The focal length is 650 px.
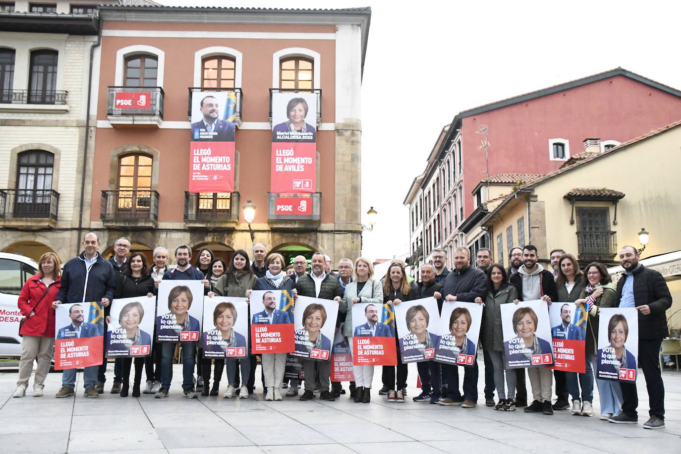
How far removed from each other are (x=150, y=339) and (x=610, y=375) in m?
5.77

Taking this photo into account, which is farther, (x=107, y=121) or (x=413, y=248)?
(x=413, y=248)

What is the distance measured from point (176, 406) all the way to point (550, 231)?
73.0 feet

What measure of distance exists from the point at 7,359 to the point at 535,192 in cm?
2039

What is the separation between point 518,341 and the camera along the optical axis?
811 cm

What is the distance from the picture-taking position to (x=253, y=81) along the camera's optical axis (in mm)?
24641

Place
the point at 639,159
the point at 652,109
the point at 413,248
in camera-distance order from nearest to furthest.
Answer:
the point at 639,159 → the point at 652,109 → the point at 413,248

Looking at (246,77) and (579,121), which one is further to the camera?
(579,121)

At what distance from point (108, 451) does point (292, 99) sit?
19588 mm

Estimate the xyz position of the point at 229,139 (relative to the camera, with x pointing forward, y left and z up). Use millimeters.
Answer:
(23297, 4003, 3165)

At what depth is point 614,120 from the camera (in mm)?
35719

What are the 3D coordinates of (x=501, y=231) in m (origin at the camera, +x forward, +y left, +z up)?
(33.16, -8.23, -0.22)

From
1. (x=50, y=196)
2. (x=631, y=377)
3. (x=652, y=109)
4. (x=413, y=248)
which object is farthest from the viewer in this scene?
(x=413, y=248)

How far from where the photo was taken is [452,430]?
6.41 meters

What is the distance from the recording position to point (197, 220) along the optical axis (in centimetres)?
2322

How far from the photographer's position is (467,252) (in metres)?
8.76

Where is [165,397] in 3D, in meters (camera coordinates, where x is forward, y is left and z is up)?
(8.59, 2.32, -2.26)

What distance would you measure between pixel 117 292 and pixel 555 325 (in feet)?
19.1

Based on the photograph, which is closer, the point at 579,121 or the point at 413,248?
the point at 579,121

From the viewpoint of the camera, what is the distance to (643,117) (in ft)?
117

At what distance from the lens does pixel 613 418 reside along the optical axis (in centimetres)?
736

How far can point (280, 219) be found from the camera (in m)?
23.2

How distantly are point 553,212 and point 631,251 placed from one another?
20.6m
